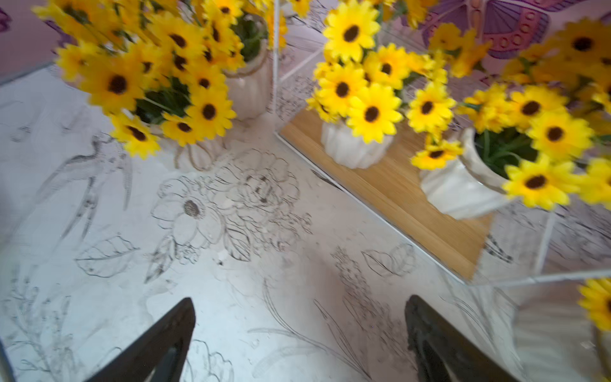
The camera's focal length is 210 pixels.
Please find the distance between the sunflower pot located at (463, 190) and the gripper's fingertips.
22.9cm
